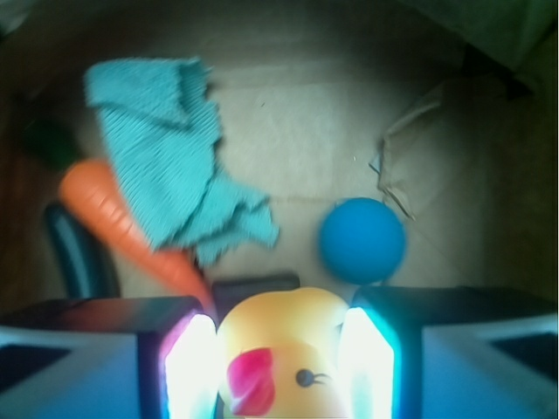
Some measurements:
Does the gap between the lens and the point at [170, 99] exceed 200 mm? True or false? false
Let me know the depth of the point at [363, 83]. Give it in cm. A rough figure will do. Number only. 15
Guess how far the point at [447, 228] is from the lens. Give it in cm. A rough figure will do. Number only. 15
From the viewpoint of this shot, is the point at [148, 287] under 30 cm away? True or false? true
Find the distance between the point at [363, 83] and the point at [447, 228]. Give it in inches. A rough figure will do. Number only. 4
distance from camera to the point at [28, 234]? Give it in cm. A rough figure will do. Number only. 15
